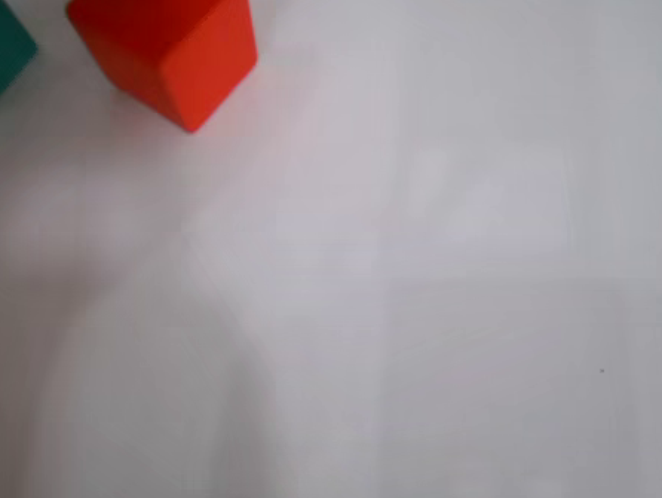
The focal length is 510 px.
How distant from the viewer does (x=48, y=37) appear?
0.602ft

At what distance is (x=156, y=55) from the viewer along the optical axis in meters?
0.140

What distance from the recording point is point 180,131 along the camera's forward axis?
171 mm

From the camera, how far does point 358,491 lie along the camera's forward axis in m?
0.137
